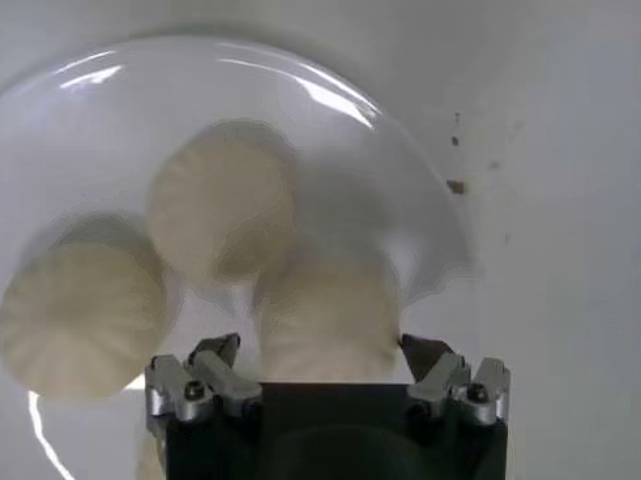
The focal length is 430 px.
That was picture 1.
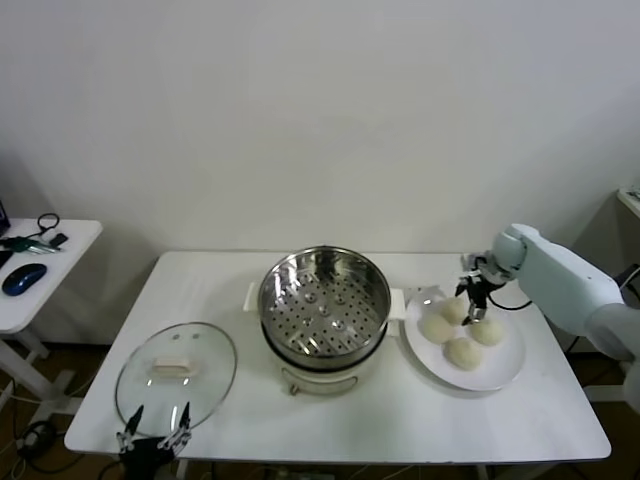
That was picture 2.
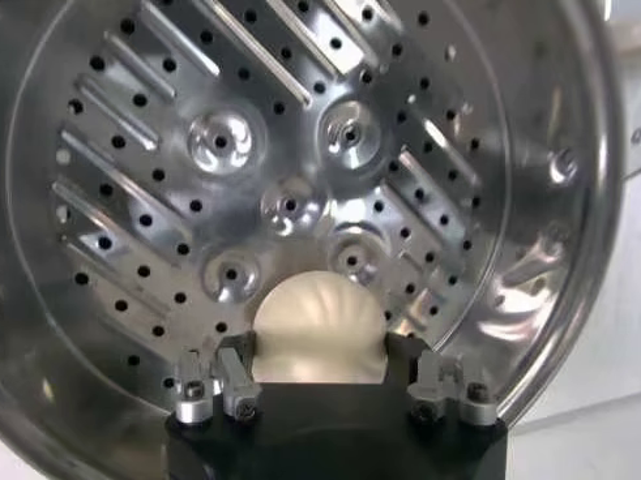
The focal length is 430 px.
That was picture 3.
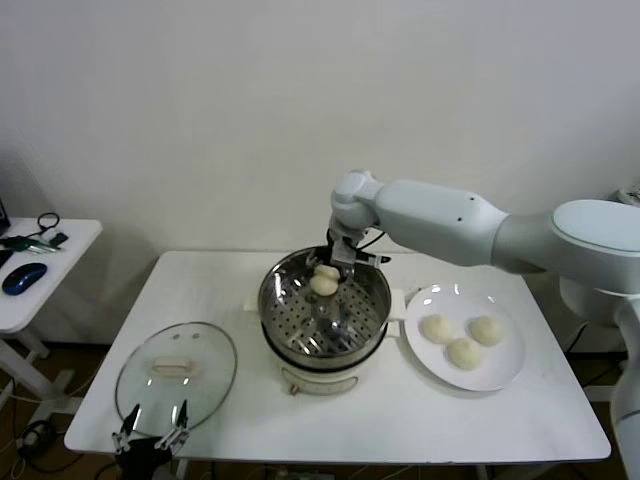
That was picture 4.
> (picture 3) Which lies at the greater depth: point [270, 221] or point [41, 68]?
point [270, 221]
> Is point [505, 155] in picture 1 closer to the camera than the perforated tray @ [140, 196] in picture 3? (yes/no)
no
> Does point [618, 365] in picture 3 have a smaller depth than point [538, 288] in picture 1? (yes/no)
no
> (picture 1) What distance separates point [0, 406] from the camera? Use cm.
~22 centimeters
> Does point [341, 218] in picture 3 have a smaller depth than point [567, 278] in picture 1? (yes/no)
yes
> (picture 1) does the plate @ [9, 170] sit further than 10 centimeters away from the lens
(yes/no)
yes
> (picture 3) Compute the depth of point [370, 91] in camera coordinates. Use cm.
~24 centimeters
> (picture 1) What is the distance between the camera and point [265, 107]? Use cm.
~25 centimeters
